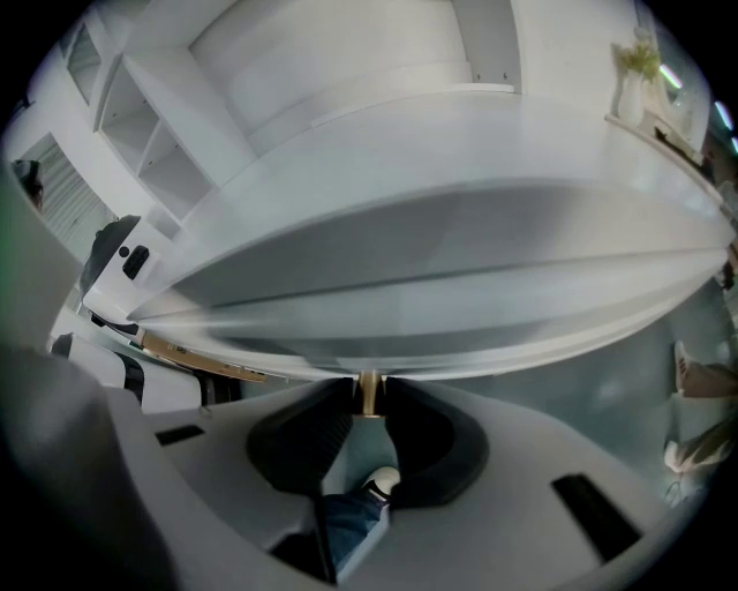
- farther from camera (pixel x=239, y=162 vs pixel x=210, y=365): pixel x=210, y=365
